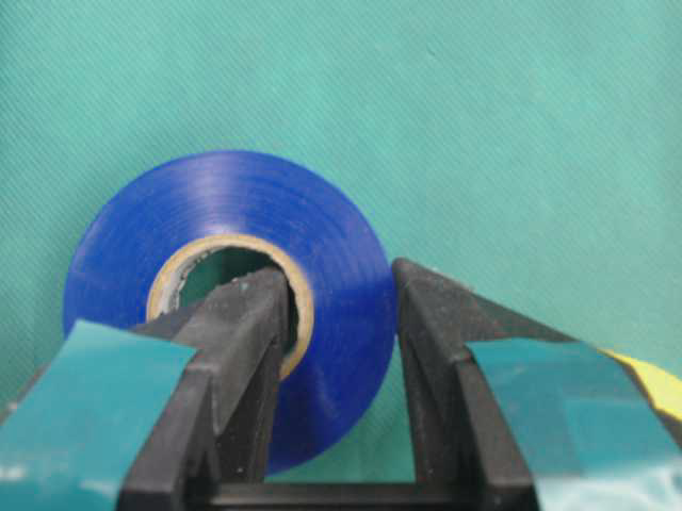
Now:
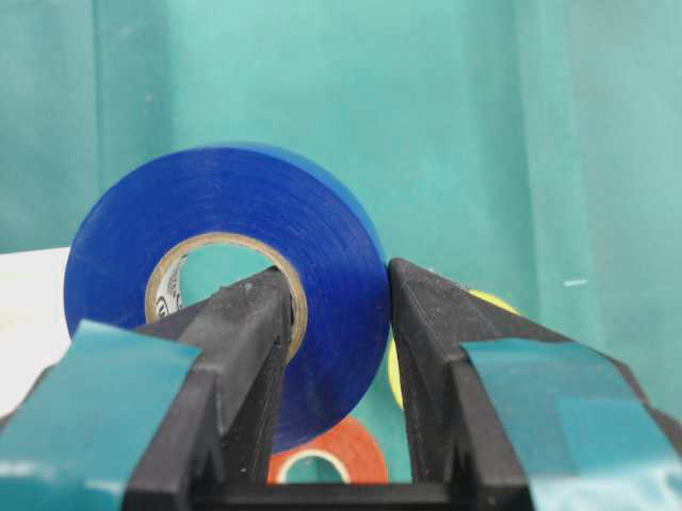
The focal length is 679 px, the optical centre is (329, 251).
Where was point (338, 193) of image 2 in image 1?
moved
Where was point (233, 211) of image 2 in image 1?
moved
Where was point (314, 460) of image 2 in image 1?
out of view
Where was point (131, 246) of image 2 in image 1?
moved
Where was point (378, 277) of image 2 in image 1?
moved
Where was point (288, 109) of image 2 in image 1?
out of view
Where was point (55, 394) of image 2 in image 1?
on the gripper
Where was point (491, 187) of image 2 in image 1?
[674, 154]
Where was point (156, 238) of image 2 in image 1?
moved
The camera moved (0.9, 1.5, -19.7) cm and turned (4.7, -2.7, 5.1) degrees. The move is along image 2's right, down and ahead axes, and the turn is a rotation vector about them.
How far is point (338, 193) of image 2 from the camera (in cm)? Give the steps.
In image 1: it moved, so can't triangulate
Estimated depth: about 14.5 cm
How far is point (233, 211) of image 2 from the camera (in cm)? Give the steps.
In image 1: it moved, so can't triangulate
Estimated depth: about 14.4 cm
